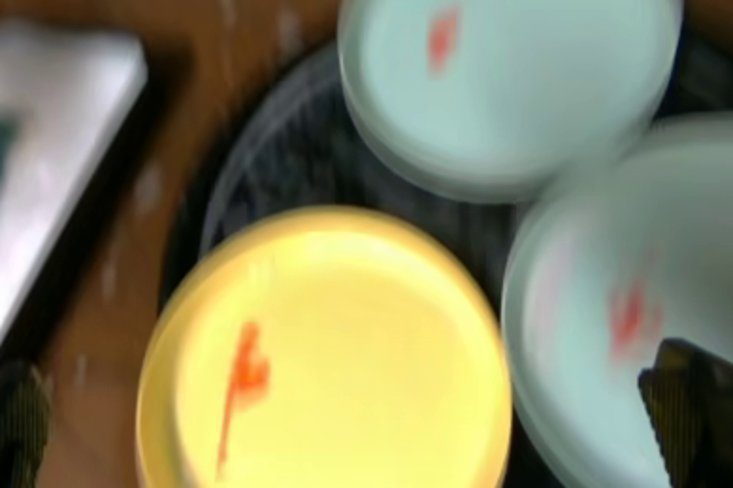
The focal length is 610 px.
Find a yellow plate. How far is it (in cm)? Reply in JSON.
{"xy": [325, 387], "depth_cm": 32.2}
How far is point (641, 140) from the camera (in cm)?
31.9
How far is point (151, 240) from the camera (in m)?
0.405
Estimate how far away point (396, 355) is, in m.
0.321
